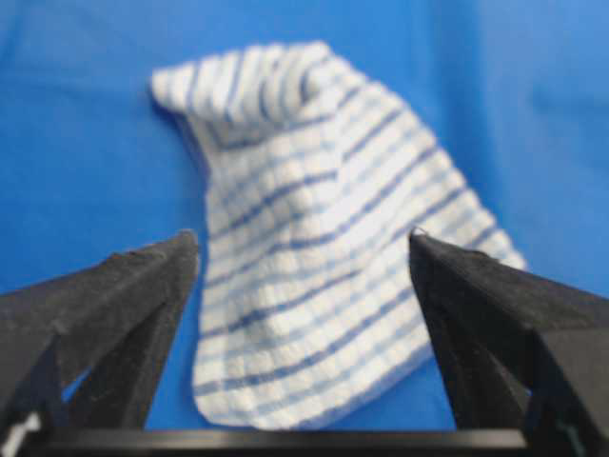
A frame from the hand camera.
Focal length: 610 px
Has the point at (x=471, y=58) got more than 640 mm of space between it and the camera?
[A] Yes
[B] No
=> B
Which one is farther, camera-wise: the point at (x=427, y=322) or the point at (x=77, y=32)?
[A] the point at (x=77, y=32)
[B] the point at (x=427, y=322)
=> A
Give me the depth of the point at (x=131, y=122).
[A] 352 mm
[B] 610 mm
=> A
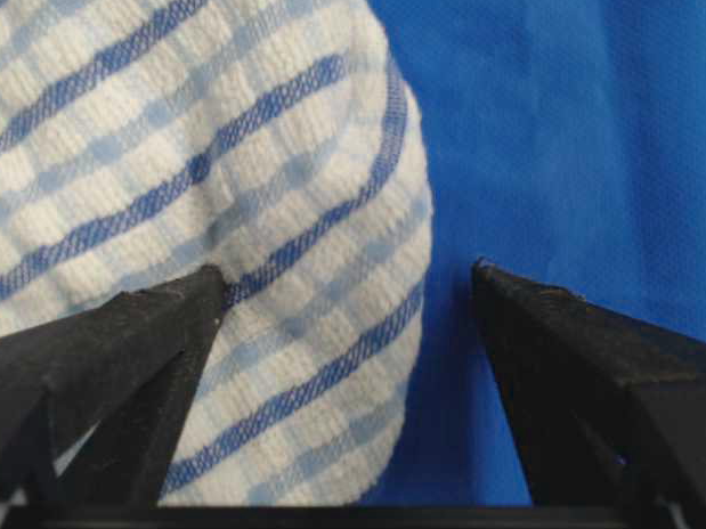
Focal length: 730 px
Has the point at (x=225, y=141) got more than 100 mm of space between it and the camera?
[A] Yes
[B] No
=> A
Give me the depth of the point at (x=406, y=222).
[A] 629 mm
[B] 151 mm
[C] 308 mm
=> B
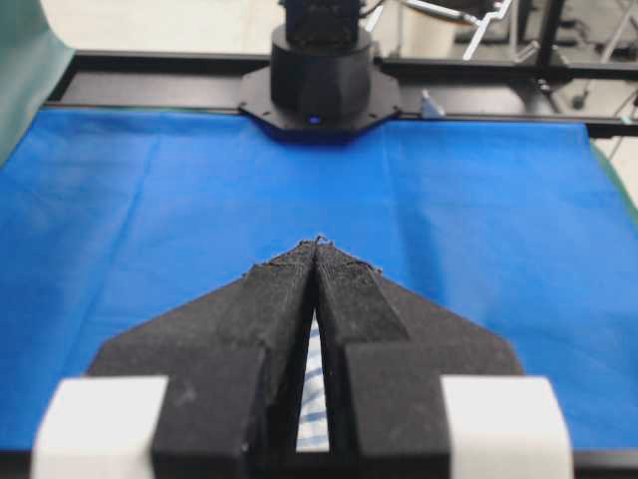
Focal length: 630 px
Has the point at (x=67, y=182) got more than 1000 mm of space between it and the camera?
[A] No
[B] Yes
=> A
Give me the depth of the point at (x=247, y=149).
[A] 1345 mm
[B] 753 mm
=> B
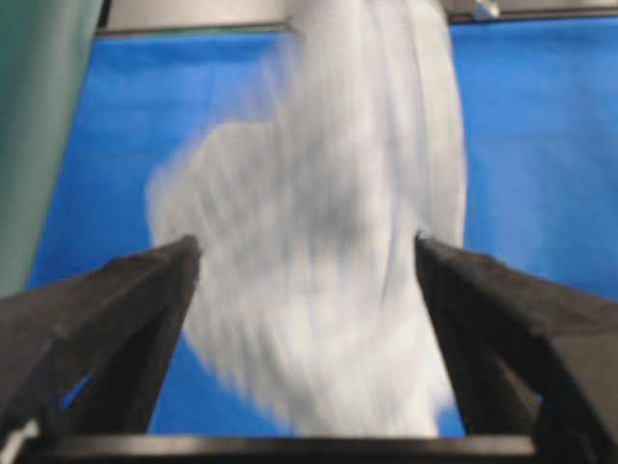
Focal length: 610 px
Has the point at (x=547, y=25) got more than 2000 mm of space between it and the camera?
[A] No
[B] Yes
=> A
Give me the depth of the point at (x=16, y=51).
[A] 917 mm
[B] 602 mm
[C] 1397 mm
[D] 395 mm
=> B
